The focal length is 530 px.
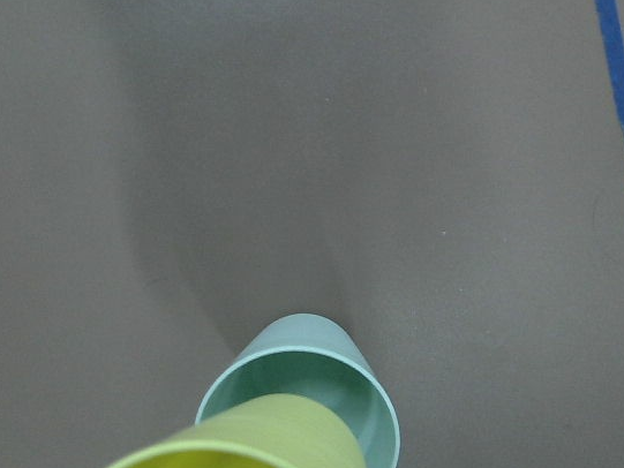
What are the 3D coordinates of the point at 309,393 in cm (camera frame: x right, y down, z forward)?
(-0.1, 8.5, 28.3)

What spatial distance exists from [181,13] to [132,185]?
0.09 m

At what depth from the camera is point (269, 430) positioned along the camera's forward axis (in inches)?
5.20

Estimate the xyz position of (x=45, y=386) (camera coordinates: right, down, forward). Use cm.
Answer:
(-14.3, 8.2, 29.0)

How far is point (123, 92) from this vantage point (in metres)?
0.27

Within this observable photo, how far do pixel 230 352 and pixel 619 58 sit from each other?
25.1cm

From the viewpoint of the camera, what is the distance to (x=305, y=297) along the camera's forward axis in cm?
28.1

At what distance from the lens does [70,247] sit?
0.920ft

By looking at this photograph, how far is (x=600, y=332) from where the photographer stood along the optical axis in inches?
11.04

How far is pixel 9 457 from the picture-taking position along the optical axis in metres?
0.29

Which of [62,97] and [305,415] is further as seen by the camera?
[62,97]

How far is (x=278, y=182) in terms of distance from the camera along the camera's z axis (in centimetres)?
27.4

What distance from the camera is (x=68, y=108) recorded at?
0.27m

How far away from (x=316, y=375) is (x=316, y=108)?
5.47 inches

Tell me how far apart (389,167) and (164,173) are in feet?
0.38

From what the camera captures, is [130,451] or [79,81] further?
[130,451]

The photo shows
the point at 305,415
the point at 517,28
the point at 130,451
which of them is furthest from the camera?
the point at 130,451

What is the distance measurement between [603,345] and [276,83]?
22.1 cm

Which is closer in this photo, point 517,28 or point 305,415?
point 305,415

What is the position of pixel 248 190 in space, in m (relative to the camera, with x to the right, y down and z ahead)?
(-0.033, -0.022, 0.275)

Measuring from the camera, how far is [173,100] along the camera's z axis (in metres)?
0.27

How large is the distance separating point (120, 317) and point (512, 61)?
0.24 m

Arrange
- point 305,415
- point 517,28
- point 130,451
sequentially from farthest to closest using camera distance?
1. point 130,451
2. point 517,28
3. point 305,415
